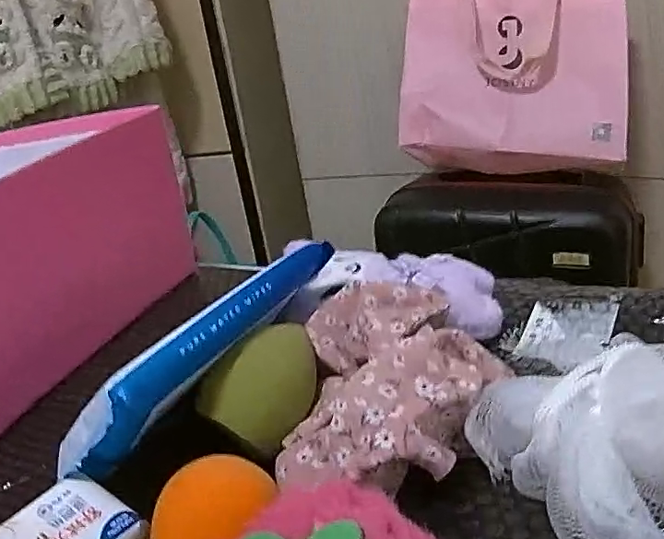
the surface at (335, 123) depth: 45.0 inches.
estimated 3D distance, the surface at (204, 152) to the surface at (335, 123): 14.5 inches.
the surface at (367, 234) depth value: 47.4 inches.
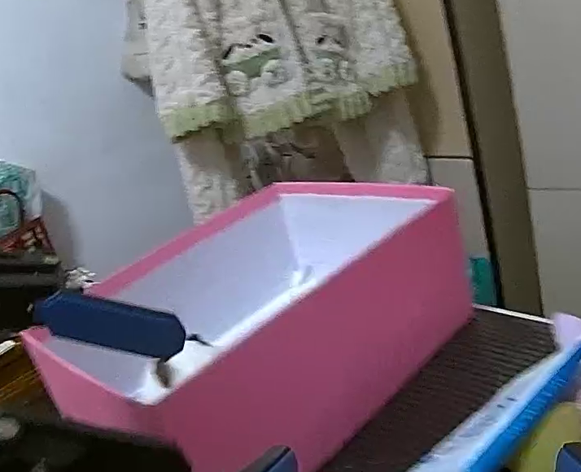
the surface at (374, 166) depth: 56.5 inches.
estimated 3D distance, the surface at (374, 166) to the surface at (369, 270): 42.3 inches.
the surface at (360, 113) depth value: 51.0 inches.
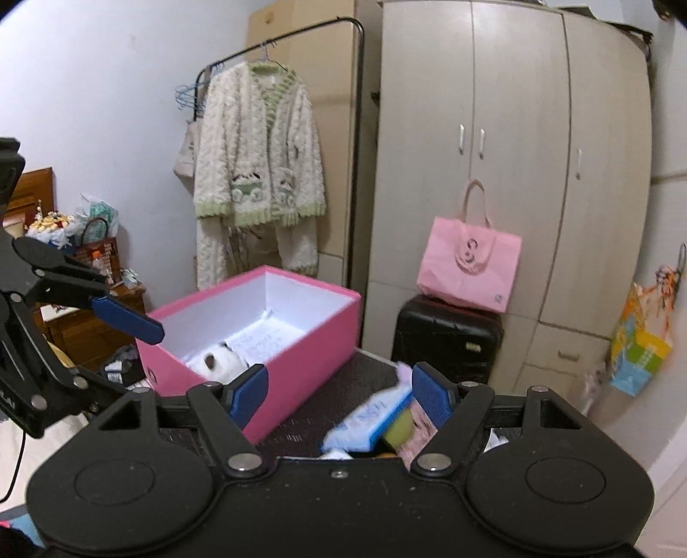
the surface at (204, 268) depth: 44.8 inches.
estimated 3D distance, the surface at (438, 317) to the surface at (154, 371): 33.6 inches.
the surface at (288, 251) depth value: 57.2 inches.
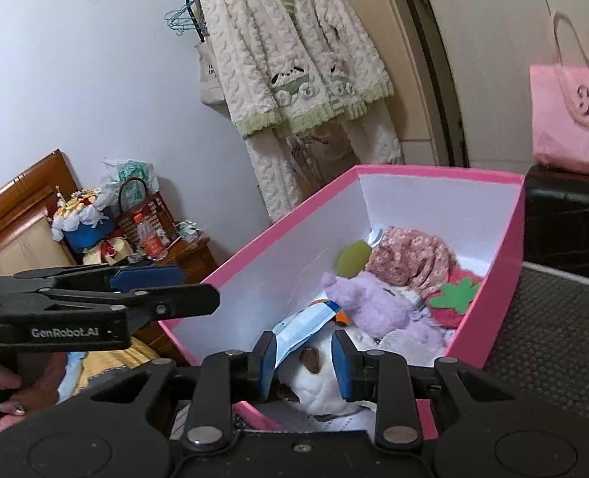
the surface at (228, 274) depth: 11.5 inches.
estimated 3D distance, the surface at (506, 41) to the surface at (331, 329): 36.8 inches.
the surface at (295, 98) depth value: 35.8 inches.
